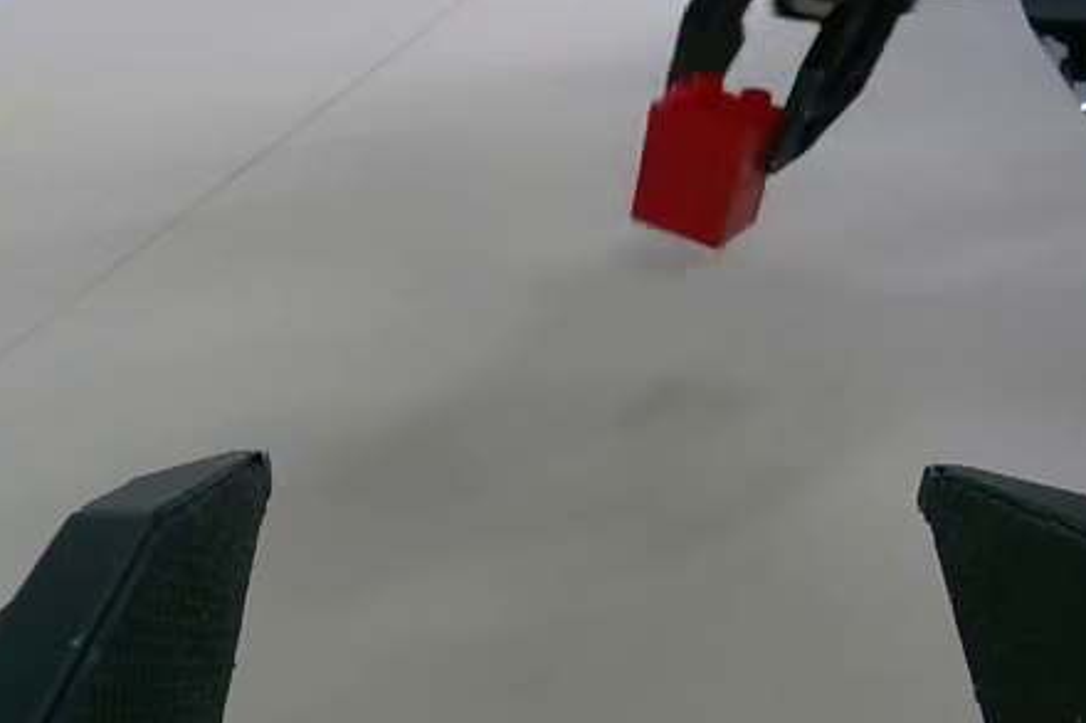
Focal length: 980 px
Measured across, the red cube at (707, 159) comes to 41 mm.
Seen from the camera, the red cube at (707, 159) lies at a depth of 312 mm.
